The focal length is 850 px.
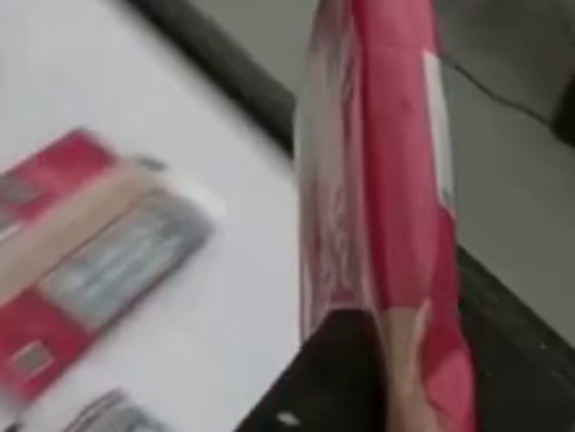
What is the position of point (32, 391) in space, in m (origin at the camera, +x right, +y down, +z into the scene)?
(-0.113, 0.077, 0.374)

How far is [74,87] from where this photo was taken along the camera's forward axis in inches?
21.16

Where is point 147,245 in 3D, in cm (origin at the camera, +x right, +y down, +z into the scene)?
(-7.6, 1.6, 45.7)

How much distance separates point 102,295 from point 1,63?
0.19 metres

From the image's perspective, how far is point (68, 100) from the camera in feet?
1.73

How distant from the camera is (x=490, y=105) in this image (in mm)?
2477

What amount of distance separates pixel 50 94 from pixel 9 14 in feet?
0.27

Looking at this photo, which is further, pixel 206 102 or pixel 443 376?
pixel 206 102

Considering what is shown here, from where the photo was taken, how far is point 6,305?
0.40 meters

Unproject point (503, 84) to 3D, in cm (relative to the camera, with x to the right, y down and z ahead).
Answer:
(66.0, -40.3, 256.9)

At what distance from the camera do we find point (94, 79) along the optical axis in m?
0.55

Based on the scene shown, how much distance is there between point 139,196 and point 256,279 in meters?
0.08

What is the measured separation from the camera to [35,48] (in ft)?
1.80

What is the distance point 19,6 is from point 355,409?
555 millimetres

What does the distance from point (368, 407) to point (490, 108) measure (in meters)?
2.48

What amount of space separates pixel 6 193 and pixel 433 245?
390 millimetres

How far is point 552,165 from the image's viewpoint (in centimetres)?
238.1

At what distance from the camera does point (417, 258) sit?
0.08m

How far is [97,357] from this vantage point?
40.9 centimetres

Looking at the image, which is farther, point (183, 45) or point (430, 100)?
point (183, 45)
